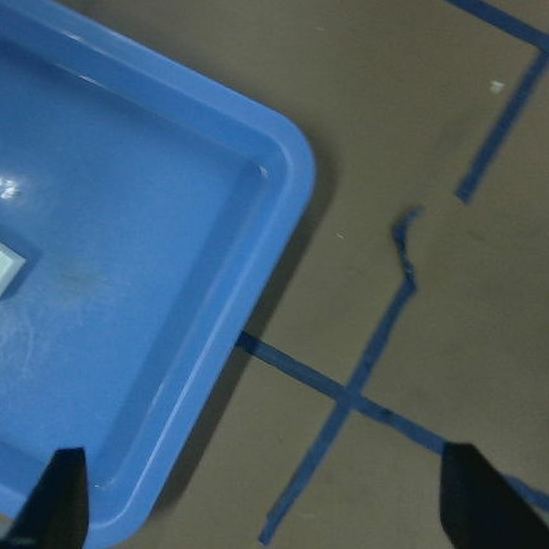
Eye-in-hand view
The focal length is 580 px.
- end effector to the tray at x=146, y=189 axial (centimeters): 20
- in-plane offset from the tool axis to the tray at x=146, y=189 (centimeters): left 6 and up 7
